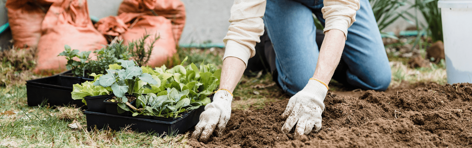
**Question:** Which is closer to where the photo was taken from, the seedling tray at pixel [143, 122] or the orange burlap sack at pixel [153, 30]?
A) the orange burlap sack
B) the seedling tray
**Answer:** B)

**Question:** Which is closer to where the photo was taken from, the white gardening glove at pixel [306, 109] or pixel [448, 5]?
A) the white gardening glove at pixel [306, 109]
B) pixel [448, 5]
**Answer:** A)

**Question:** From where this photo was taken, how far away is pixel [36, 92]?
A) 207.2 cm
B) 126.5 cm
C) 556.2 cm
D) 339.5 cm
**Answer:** B)

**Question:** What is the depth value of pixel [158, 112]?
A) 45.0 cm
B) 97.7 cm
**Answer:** B)

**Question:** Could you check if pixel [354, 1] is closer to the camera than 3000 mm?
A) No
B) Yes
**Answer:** B)

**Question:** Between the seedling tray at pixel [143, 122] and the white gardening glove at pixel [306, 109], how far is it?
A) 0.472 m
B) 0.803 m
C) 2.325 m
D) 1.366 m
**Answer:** A)

